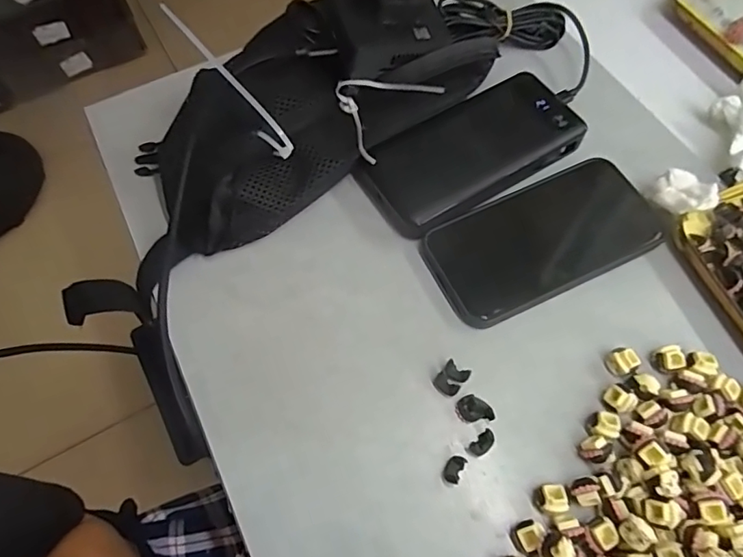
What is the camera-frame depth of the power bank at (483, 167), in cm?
38.2
